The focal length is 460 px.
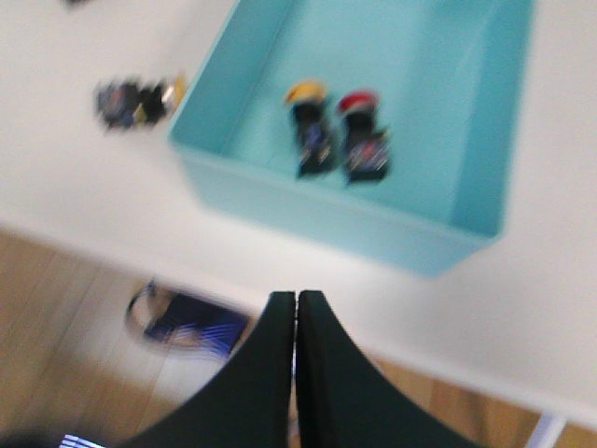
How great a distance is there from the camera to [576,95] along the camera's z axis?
19.04 inches

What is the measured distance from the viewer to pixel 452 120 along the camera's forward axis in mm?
461

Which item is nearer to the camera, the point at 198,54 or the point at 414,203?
the point at 414,203

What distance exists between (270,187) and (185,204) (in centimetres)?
11.8

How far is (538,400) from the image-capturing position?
0.366 metres

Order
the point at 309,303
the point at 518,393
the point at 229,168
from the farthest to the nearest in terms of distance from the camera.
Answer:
the point at 518,393, the point at 229,168, the point at 309,303

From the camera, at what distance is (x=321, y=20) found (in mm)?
507

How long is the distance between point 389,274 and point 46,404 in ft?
3.004

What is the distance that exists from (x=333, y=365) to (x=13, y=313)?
120.4 cm

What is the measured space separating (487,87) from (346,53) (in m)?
0.147

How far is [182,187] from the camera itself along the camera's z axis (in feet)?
1.371

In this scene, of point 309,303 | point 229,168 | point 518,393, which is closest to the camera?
point 309,303

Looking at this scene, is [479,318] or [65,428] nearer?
[479,318]

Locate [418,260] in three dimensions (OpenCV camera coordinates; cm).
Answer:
(9.9, 3.8, 37.0)

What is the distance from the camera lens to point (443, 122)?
0.460 m

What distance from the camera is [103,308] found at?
3.553ft

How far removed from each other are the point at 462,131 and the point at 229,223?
0.808 feet

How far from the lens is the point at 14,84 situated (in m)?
0.455

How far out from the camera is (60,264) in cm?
112.5

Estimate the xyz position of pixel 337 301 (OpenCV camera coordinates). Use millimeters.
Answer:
(35, 74, 385)

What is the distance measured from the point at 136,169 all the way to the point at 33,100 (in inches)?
5.14

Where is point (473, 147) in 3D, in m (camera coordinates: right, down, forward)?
(0.161, -0.060, 0.419)

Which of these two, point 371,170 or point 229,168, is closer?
point 229,168
